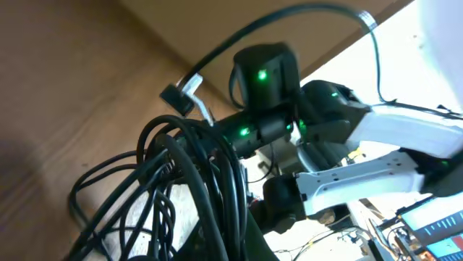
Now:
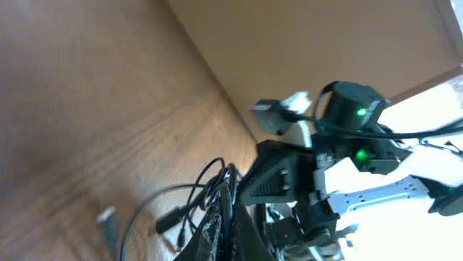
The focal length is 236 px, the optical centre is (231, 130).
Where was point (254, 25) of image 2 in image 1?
out of view
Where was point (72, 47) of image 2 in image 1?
out of view
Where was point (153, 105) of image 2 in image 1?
[35, 140]
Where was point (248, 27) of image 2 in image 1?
out of view
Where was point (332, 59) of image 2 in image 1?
out of view
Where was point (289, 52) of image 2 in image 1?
out of view
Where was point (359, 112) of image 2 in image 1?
moved
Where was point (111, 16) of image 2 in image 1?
out of view
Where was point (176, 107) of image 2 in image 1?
[84, 121]
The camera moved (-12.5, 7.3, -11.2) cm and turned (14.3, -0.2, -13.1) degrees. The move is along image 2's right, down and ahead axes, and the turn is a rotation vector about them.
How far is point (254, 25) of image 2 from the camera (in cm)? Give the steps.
In image 1: out of view, so can't triangulate
Estimated depth ≈ 88.5 cm
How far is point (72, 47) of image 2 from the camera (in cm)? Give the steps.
In image 1: out of view, so can't triangulate
Estimated depth ≈ 30.9 cm
